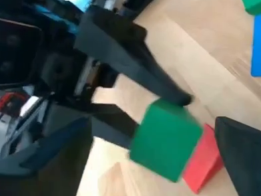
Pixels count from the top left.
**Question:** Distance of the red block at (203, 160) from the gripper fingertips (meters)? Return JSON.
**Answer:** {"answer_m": 0.118}

